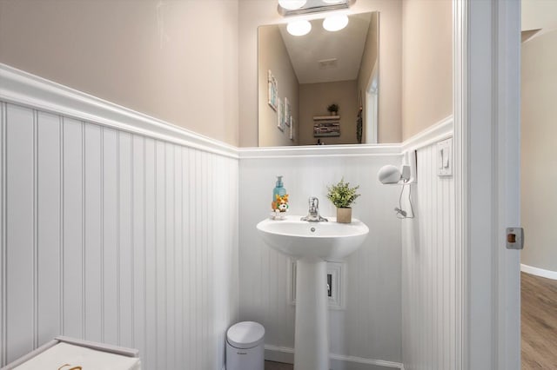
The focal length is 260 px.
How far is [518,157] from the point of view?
72 cm

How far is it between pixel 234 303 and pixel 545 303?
8.09 feet

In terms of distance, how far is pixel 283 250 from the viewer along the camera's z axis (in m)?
1.17

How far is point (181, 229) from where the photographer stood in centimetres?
106

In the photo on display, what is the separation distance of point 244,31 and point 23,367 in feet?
5.97

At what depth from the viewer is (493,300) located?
742mm

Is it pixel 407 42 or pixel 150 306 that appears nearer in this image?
pixel 150 306

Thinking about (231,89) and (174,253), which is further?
(231,89)

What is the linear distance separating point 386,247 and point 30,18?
1.64 m

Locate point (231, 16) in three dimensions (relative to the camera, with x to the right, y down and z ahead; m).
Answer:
(-0.29, -1.02, 1.57)

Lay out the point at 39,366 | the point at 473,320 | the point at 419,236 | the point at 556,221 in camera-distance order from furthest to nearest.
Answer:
the point at 556,221 > the point at 419,236 > the point at 473,320 > the point at 39,366

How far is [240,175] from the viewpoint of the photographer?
5.50 feet

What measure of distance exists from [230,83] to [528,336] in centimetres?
247

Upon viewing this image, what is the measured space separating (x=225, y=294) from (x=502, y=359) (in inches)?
47.2

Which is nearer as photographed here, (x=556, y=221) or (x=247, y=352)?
(x=247, y=352)

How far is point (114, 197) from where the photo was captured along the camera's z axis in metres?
0.75

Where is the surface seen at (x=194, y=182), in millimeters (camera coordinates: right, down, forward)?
(-378, -10, 1164)

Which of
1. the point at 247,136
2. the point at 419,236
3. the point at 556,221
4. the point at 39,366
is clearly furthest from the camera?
the point at 556,221

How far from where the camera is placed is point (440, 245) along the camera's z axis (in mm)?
926

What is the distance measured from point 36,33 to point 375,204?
1.50 m

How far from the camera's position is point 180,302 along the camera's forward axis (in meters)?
1.05

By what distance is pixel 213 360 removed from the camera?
131 centimetres

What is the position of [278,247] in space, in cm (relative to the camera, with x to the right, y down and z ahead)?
(0, 28, 117)
